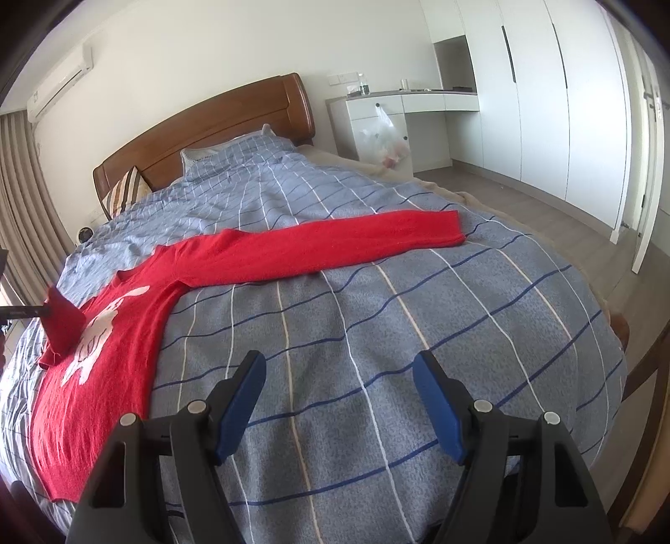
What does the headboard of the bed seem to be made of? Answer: Brown wood.
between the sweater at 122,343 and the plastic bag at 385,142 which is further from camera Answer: plastic bag
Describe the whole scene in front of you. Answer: You are facing a bed in a bedroom, with a red sweater lying on its blue-grey cover. Two black grippers with blue pads reach in from the bottom, and another dark gripper at the left seems to be holding part of the sweater. Behind the bed are a white desk, tall white cupboards, a curtain and a wall-mounted air conditioner.
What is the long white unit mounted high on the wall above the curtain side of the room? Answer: It is an air conditioner.
